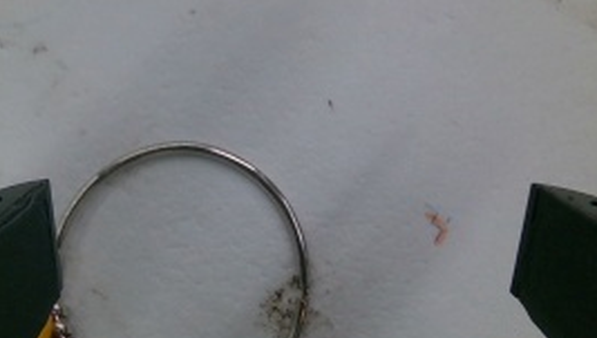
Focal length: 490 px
Prompt: What depth does the camera see the surface at (211, 59) at?
Response: 16.9 cm

Prompt: What depth does the camera see the surface at (479, 101) at?
Response: 17.5 cm

Prompt: What depth does the camera see the surface at (455, 220) at?
Response: 16.7 cm

Prompt: What depth does the camera see the surface at (387, 153) at?
Response: 16.9 cm

Prompt: What depth does the camera see the surface at (343, 307) at?
Response: 15.9 cm

Prompt: What depth does the camera see the surface at (477, 184) at?
Response: 17.0 cm

